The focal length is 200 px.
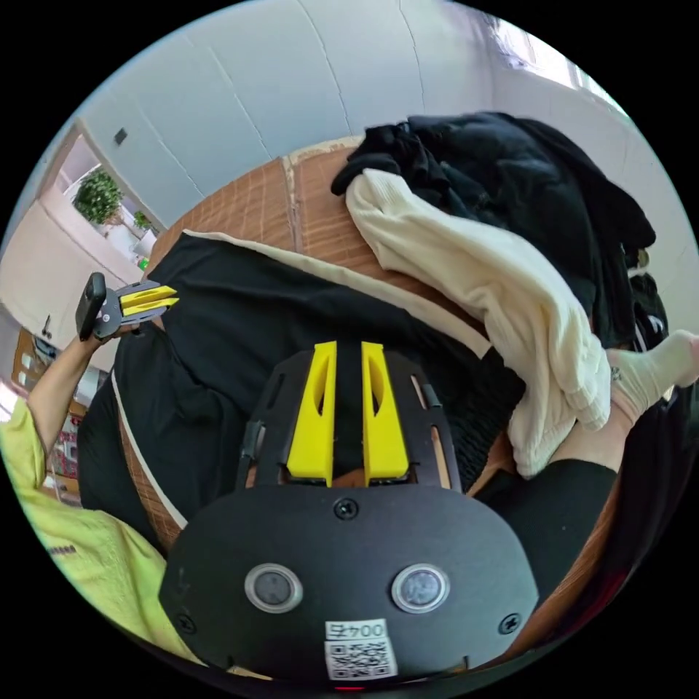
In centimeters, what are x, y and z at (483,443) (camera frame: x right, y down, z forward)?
(13.4, 8.8, 16.9)

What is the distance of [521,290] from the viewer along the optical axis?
156 millimetres

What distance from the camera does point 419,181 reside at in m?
0.289

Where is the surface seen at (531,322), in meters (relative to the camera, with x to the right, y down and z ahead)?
(0.179, -0.033, 0.153)

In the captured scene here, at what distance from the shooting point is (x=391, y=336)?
21.6cm

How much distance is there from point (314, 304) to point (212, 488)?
0.999 feet

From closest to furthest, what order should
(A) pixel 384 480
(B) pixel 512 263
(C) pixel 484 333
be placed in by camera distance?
1. (A) pixel 384 480
2. (B) pixel 512 263
3. (C) pixel 484 333

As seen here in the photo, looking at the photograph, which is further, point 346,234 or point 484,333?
point 346,234

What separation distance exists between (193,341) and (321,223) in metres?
0.329

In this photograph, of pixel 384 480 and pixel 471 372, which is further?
pixel 471 372

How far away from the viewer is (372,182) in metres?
0.254

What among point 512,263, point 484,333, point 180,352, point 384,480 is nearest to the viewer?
point 384,480

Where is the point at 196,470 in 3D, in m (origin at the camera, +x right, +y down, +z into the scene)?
(-0.239, 0.177, 0.231)

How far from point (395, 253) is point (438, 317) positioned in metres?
0.110

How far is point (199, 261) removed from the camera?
410mm

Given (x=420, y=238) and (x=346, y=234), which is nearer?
(x=420, y=238)

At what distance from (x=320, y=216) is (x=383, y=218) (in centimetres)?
18.4

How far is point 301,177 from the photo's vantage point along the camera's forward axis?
0.467m

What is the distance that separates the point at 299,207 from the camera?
393 millimetres

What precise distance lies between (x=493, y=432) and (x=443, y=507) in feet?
0.583

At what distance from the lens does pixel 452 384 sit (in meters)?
0.194

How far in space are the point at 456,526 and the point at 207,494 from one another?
341 millimetres

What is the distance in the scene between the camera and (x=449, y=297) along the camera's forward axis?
22.5 centimetres
